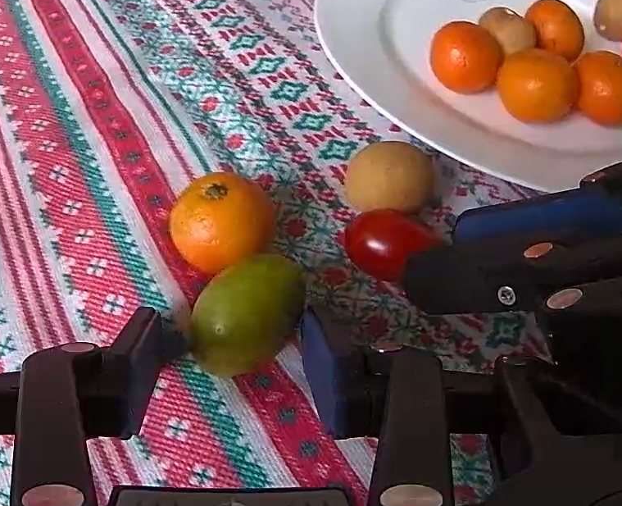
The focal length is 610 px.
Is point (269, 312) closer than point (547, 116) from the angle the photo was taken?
Yes

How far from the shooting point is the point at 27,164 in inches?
8.28

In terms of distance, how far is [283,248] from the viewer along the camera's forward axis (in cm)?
20.2

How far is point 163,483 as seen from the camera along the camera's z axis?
151 millimetres

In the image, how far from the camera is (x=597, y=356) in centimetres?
10.2

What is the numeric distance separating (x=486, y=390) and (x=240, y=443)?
79 millimetres

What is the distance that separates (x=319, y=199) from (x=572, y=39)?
0.480ft

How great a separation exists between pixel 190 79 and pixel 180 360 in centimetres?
12.9

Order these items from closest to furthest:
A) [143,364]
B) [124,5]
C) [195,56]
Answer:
[143,364], [195,56], [124,5]

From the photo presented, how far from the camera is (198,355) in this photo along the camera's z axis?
6.35 inches

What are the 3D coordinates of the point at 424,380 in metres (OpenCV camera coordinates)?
(0.019, 0.022, 0.100)

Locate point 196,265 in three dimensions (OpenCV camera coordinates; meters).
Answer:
(-0.035, 0.004, 0.184)

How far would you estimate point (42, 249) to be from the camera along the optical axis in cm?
19.2

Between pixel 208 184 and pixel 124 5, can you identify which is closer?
pixel 208 184

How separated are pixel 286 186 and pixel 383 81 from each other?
2.50 inches

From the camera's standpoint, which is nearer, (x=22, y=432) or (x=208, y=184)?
(x=22, y=432)

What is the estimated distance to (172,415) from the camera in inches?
6.41

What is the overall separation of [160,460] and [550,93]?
192 mm

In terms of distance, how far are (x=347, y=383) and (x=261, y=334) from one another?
0.05 m

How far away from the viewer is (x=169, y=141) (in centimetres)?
22.4

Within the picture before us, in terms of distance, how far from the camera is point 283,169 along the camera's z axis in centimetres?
22.1

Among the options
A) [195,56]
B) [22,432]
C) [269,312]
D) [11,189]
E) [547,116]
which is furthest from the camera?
[195,56]

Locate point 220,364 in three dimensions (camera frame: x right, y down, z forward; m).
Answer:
(-0.024, 0.030, 0.160)
